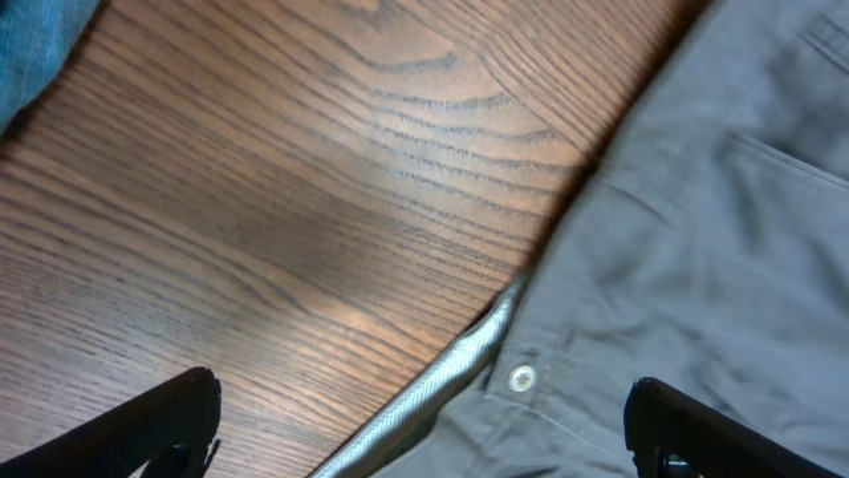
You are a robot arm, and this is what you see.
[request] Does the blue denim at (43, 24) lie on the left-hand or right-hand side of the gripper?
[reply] Left.
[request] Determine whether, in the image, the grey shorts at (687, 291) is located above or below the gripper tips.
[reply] Above.
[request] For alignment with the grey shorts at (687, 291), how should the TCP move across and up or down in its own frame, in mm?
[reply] Right: 158 mm, down: 68 mm.
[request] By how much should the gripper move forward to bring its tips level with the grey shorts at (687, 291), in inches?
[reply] 5.8 in.
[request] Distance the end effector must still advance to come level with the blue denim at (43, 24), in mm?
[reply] 75 mm.
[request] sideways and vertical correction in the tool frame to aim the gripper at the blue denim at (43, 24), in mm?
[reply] Left: 116 mm, up: 74 mm.
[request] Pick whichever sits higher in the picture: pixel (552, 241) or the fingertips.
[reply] Pixel (552, 241).
